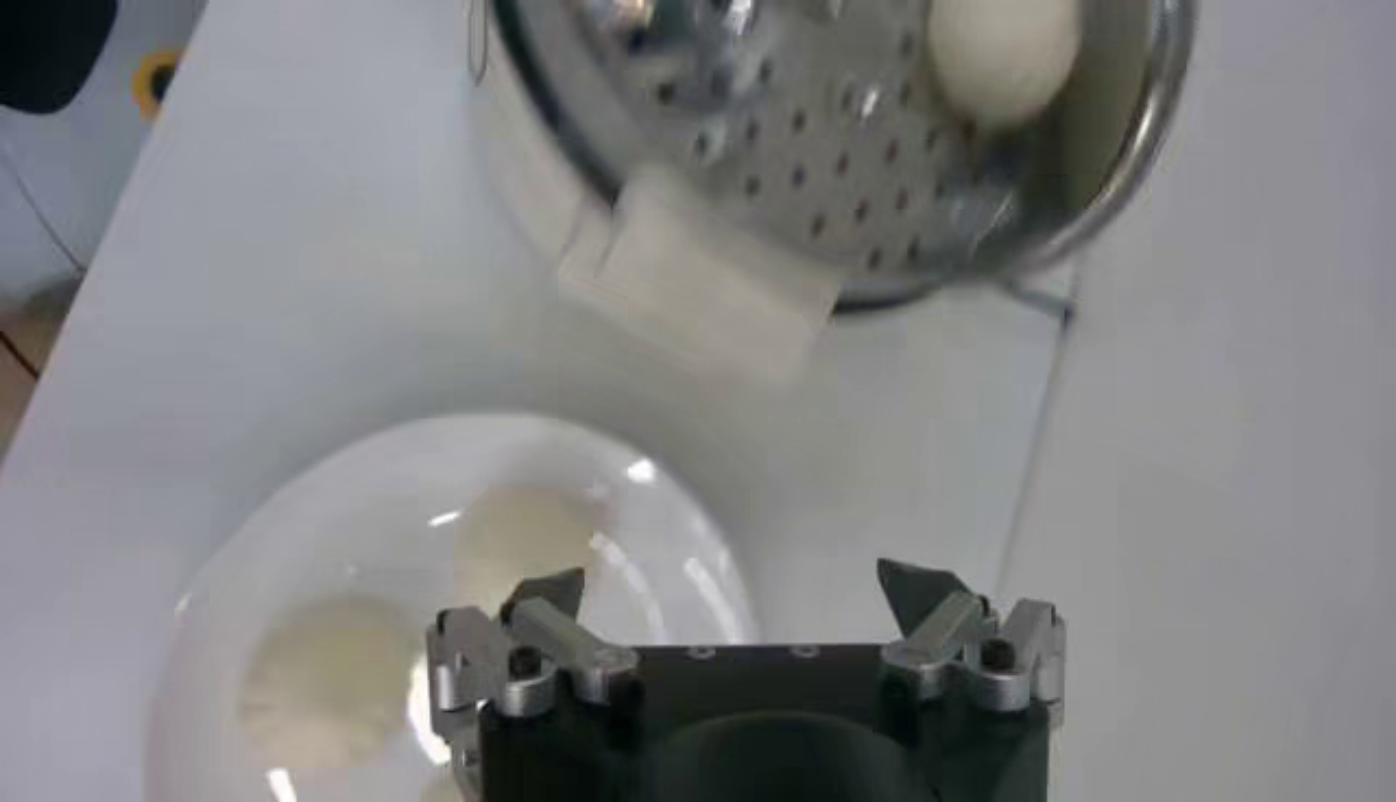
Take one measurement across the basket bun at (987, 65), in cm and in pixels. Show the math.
Real span ≈ 6.0 cm
Edge pixels: (934, 65), (1072, 65)
Span in the image = 1072 - 934 = 138 px
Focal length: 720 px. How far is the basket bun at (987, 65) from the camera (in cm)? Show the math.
Depth = focal length · real span / span in the image = 720 · 6.0 / 138 = 31.3 cm
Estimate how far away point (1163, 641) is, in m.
0.518
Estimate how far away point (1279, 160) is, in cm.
55.7
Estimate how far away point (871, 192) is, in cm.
32.6
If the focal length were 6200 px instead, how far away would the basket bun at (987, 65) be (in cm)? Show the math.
Depth = focal length · real span / span in the image = 6200 · 6.0 / 138 = 269.6 cm
